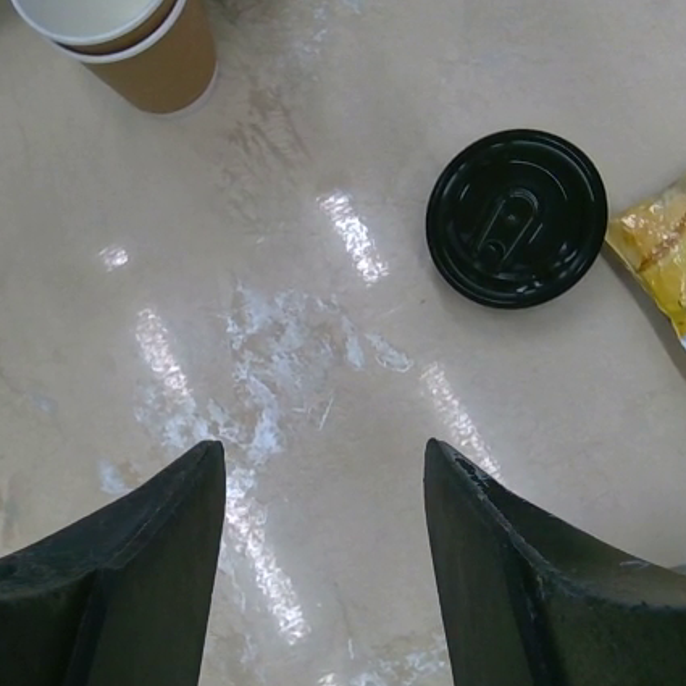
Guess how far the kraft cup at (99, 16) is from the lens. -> 31.9cm.
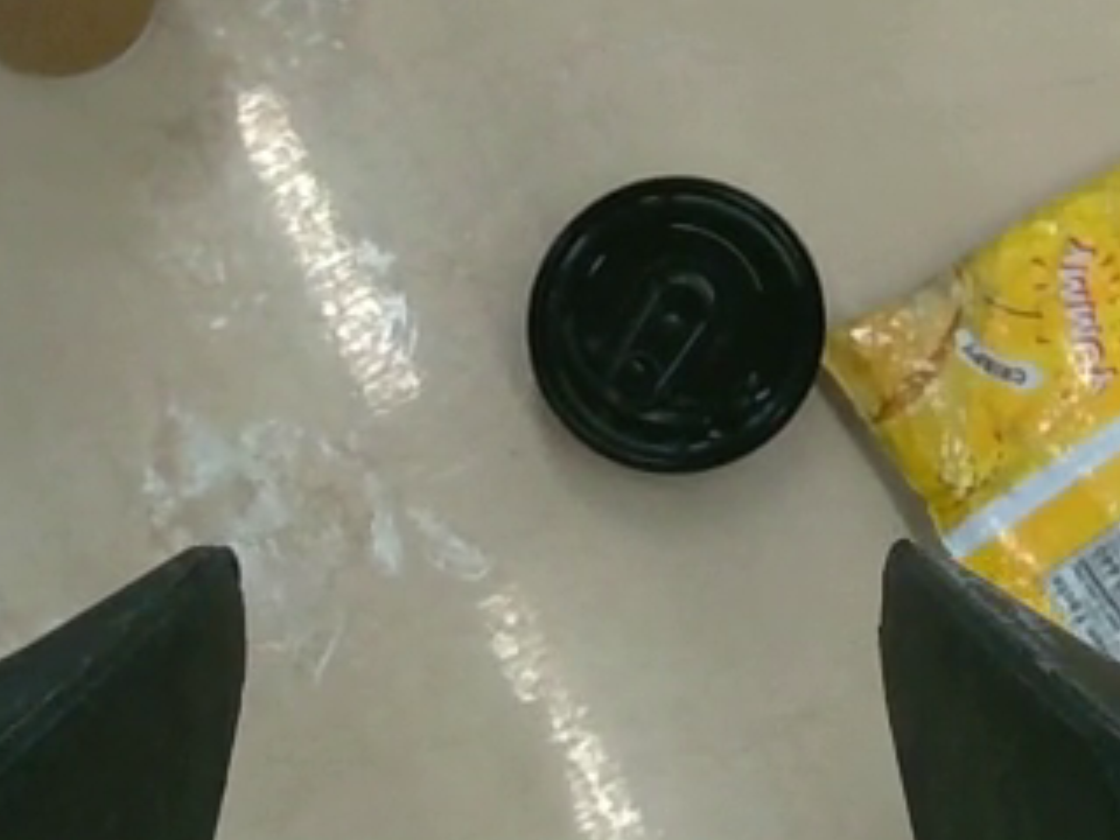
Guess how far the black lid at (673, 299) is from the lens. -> 43.0cm.
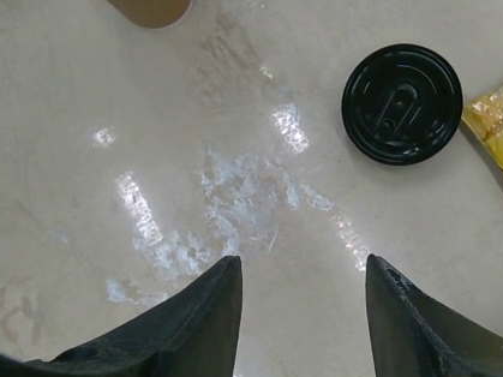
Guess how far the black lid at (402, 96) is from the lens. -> 36.8cm.
